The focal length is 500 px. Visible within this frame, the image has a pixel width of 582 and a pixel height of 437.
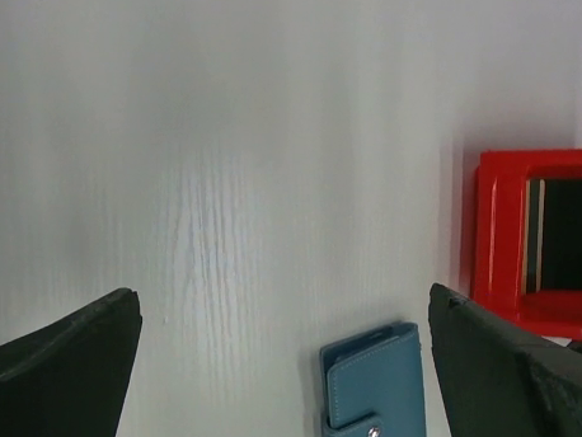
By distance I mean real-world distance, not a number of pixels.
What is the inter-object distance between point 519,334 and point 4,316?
19.7 cm

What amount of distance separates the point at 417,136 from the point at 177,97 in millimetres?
163

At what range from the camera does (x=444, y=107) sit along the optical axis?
1.112 ft

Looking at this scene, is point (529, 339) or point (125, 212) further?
point (125, 212)

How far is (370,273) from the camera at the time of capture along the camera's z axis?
0.31 meters

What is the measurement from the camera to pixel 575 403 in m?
0.07

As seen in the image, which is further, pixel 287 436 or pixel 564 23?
pixel 564 23

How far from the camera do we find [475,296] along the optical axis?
0.35 meters

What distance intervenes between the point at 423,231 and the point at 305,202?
9.9cm

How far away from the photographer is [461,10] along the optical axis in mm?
343

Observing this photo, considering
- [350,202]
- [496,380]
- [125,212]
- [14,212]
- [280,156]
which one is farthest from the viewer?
[350,202]

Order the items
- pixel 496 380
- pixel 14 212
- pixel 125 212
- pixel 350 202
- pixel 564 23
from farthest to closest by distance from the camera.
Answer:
1. pixel 564 23
2. pixel 350 202
3. pixel 125 212
4. pixel 14 212
5. pixel 496 380

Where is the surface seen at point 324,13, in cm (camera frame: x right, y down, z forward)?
(1.9, -11.5, 28.2)

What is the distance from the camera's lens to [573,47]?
420 mm

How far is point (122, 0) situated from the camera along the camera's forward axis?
0.730ft

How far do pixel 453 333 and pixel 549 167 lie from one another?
0.25 m

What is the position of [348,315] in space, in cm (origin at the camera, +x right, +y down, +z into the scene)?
(3.6, 6.0, 30.6)

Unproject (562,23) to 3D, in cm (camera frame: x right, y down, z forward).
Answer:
(21.9, -15.7, 40.8)

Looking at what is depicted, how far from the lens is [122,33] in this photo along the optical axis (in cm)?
22.3

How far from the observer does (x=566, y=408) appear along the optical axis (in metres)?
0.07

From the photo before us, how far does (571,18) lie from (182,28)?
0.34m

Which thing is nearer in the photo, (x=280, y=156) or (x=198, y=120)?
(x=198, y=120)

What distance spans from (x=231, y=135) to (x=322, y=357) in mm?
139
